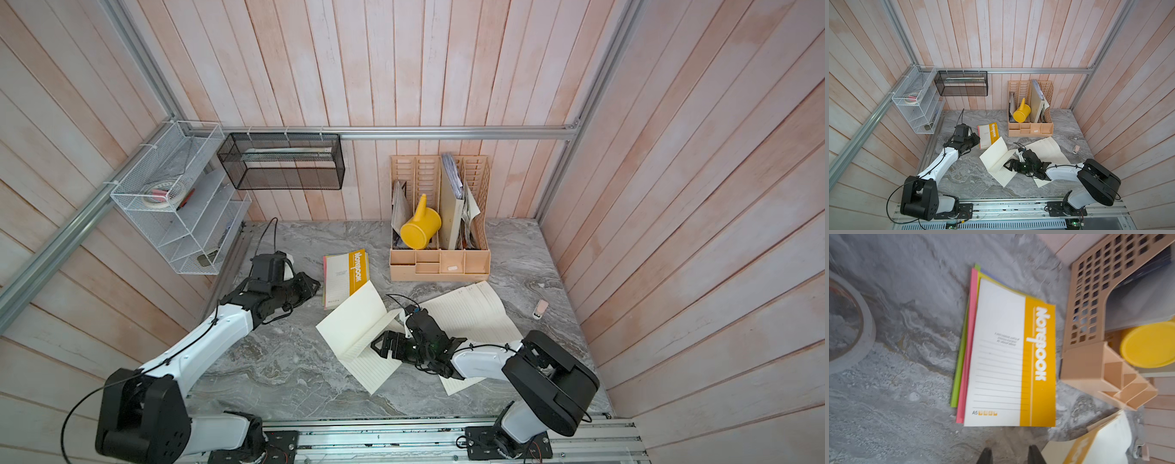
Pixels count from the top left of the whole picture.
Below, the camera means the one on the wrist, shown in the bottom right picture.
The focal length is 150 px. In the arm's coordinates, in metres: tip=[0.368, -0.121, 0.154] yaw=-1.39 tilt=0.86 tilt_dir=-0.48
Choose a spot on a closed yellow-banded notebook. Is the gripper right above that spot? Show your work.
Closed yellow-banded notebook: pixel (1009, 361)
Going straight down, the gripper lands at: (957, 423)
Error right in the picture ≈ 0.064 m
Error up in the picture ≈ 0.081 m
Picture right, in the arm's axes = (cos(yaw), sin(yaw)) = (cos(-1.39), sin(-1.39)) = (0.180, -0.984)
Picture up, in the arm's axes = (-sin(yaw), cos(yaw)) = (0.984, 0.180)
Move = error right * picture right + error up * picture up = 0.064 * (0.180, -0.984) + 0.081 * (0.984, 0.180) = (0.091, -0.048) m
New position = tip + move = (0.368, -0.121) + (0.091, -0.048) = (0.459, -0.169) m
Length of the move = sqrt(0.091^2 + (-0.048)^2) = 0.103 m
Lined up (within 0.02 m)? 0.103 >= 0.02, so no
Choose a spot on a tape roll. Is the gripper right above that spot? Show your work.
Tape roll: pixel (863, 331)
Going straight down, the gripper lands at: (957, 423)
Error right in the picture ≈ -0.098 m
Error up in the picture ≈ 0.092 m
Picture right, in the arm's axes = (cos(yaw), sin(yaw)) = (cos(-1.39), sin(-1.39)) = (0.180, -0.984)
Picture up, in the arm's axes = (-sin(yaw), cos(yaw)) = (0.984, 0.180)
Move = error right * picture right + error up * picture up = -0.098 * (0.180, -0.984) + 0.092 * (0.984, 0.180) = (0.073, 0.113) m
New position = tip + move = (0.368, -0.121) + (0.073, 0.113) = (0.441, -0.008) m
Length of the move = sqrt(0.073^2 + 0.113^2) = 0.135 m
Lined up (within 0.02 m)? 0.135 >= 0.02, so no
